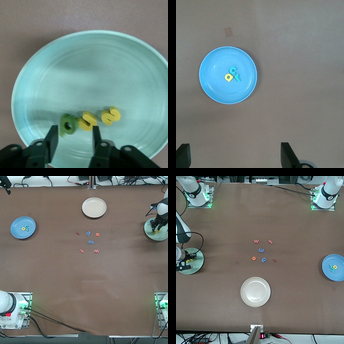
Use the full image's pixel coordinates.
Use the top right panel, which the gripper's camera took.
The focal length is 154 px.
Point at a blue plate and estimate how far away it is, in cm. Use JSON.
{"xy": [213, 87], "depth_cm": 54.9}
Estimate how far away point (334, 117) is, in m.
0.582
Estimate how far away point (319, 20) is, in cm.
51.1
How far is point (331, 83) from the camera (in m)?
0.555
